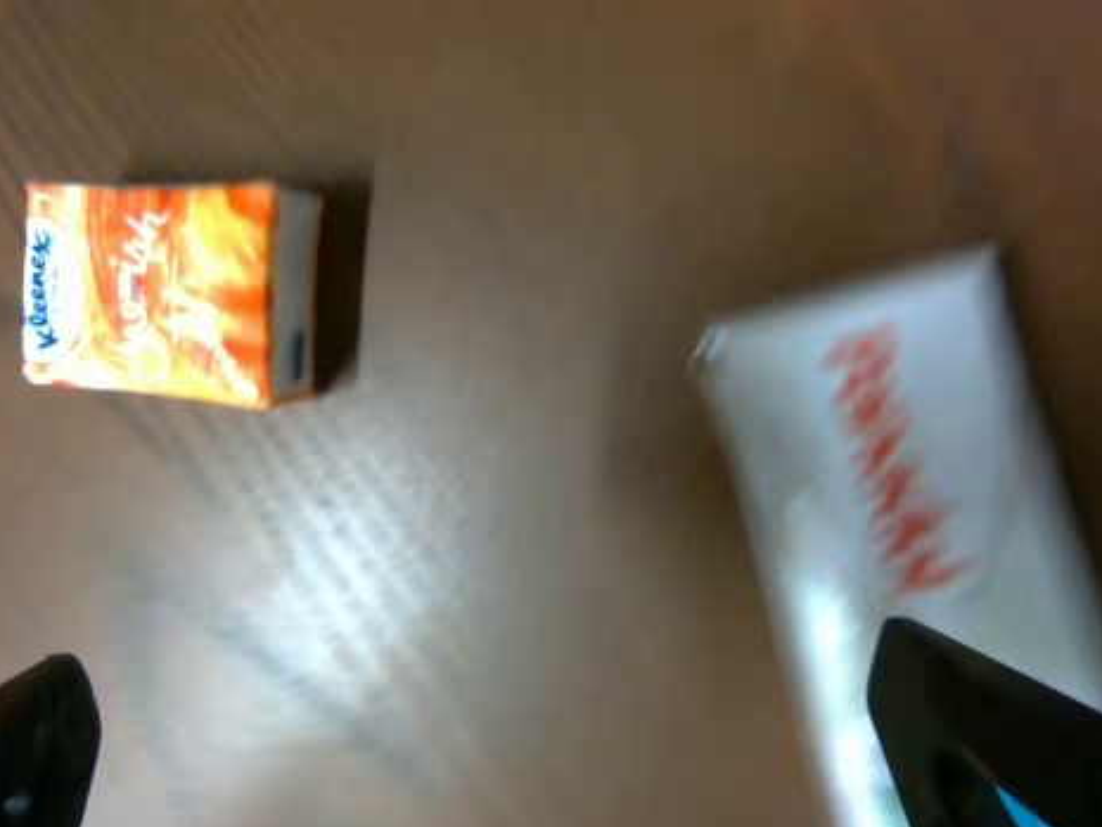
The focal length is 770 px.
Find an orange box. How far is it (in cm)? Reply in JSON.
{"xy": [171, 268], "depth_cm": 17.9}
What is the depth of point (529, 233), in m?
0.184
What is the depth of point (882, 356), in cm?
15.6
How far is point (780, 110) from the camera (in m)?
0.167
